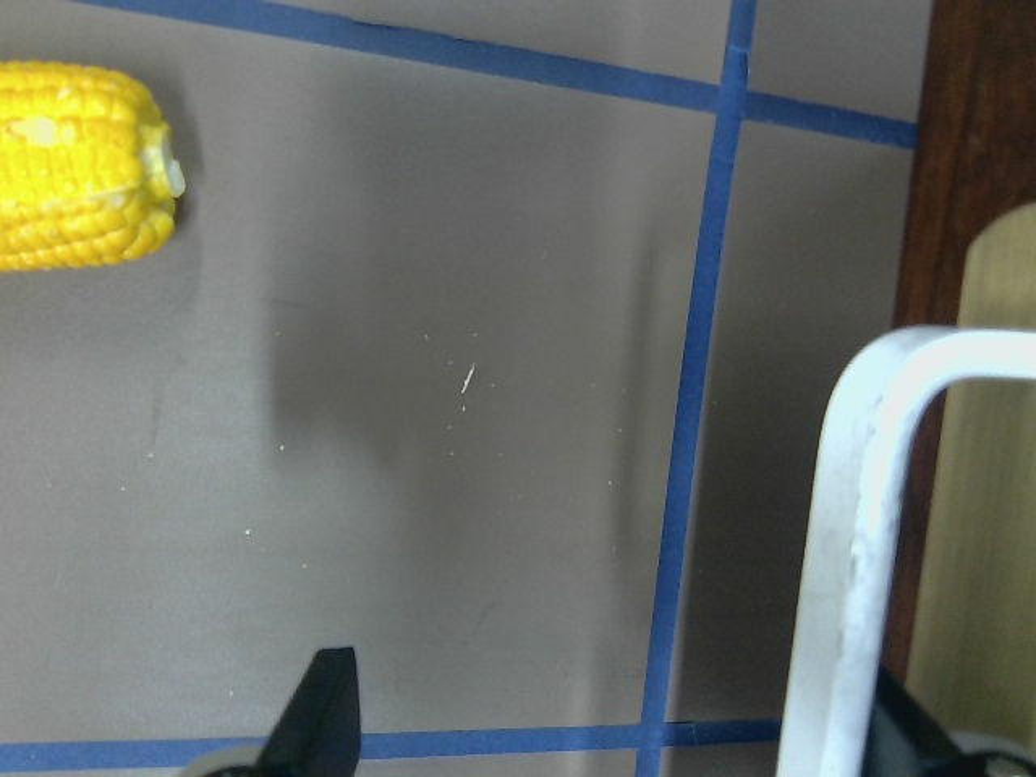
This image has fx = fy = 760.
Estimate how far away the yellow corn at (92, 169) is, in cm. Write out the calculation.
Physical size: about 5.8 cm
Edge pixels: (92, 67), (92, 266)
Apparent size = 266 - 67 = 199 px
Distance from the camera = focal length * physical size / apparent size = 760 * 5.8 / 199 = 22.2 cm
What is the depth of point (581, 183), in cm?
26.7
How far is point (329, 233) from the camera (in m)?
0.251
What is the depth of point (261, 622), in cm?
27.1
